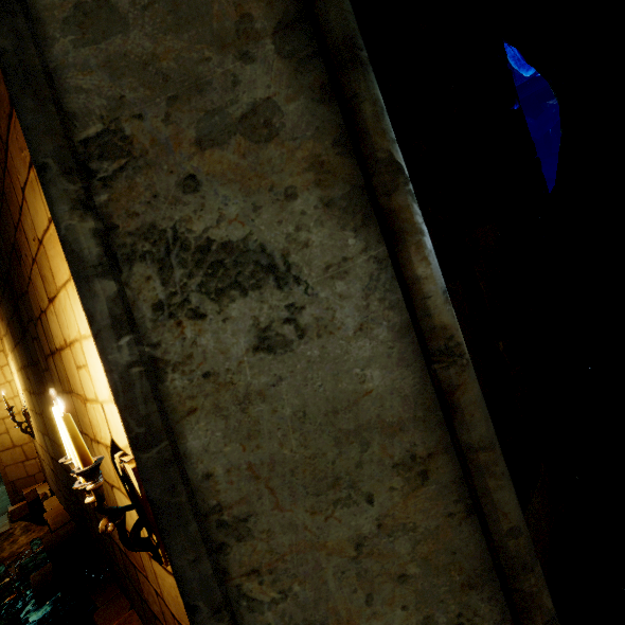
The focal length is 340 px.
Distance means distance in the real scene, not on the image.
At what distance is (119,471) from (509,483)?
2196 mm

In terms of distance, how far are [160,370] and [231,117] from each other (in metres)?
0.61

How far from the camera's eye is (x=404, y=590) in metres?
0.80

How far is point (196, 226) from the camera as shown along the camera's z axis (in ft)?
2.57

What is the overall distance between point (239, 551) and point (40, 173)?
97 centimetres

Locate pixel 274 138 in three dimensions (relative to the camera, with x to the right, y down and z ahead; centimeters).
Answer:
(-9, -40, 78)

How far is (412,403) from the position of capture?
79 cm

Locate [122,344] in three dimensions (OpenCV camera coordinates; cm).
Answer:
(-42, 7, 76)

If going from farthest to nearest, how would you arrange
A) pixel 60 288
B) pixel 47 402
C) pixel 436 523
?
pixel 47 402
pixel 60 288
pixel 436 523

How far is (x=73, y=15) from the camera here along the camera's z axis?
774 millimetres

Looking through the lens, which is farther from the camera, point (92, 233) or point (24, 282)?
point (24, 282)

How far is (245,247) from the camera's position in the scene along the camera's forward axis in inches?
30.9

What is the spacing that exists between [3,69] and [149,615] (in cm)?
339

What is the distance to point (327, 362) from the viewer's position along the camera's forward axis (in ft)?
2.59

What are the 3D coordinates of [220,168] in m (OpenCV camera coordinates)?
(-0.21, -0.33, 0.78)

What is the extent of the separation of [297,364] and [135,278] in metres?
0.42

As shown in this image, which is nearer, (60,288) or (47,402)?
(60,288)

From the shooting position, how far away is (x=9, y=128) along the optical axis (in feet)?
6.74

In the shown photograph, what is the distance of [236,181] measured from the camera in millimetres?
780

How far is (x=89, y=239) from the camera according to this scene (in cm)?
76

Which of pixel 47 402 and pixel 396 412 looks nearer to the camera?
pixel 396 412

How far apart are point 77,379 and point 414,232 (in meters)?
2.55

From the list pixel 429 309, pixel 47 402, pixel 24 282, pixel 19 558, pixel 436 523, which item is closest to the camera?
pixel 429 309
